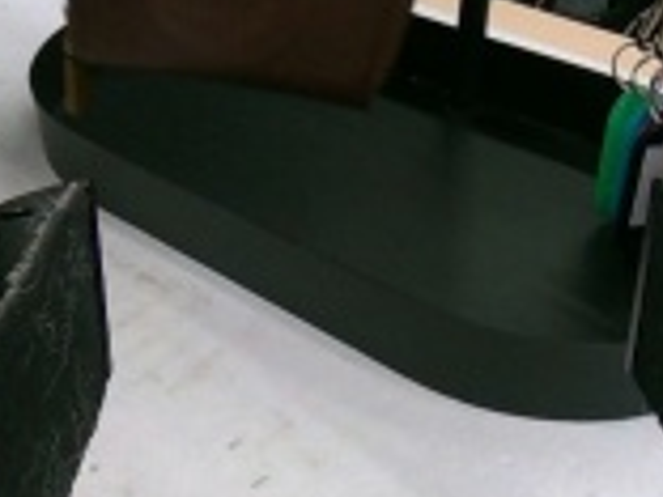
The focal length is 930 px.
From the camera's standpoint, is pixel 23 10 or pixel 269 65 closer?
pixel 269 65

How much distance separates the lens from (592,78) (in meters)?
0.36

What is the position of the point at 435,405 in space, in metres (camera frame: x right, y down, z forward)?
(0.029, 0.045, 0.262)

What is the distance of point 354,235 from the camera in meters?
0.33

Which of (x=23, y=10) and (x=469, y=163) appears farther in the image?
(x=23, y=10)

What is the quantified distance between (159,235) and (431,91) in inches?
5.78

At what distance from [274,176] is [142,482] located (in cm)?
14.9

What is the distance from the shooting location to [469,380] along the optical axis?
0.845ft

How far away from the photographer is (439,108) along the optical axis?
396 mm

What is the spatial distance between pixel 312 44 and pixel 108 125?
12.8 cm

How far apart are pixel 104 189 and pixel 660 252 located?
0.25 meters

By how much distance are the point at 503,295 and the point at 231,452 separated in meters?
0.11

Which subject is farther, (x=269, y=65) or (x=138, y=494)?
(x=269, y=65)

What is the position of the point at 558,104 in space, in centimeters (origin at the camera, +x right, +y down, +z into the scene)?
(8.9, -5.6, 36.9)

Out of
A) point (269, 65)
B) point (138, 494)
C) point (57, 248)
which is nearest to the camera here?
point (57, 248)

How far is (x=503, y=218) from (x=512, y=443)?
105mm

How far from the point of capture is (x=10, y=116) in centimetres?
39.3

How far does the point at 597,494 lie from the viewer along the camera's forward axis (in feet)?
0.78

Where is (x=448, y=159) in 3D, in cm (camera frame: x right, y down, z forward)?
(4.5, -3.4, 36.6)

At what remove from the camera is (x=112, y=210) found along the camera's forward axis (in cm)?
33.2

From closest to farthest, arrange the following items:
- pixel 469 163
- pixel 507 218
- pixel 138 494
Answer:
pixel 138 494 → pixel 507 218 → pixel 469 163

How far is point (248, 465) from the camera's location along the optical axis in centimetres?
24.3

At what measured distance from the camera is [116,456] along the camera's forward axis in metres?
0.24
